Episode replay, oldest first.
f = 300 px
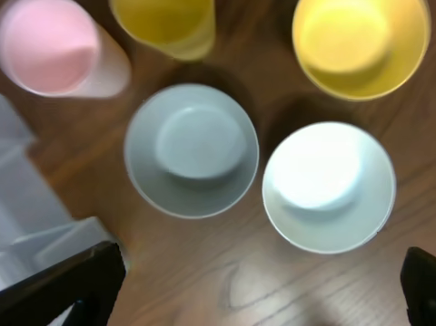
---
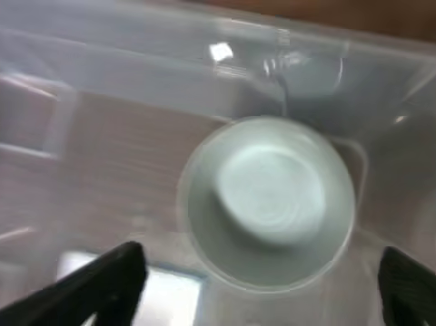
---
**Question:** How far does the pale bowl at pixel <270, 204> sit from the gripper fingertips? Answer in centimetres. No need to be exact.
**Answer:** 15

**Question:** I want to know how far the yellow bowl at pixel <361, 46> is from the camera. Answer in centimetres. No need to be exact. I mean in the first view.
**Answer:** 30

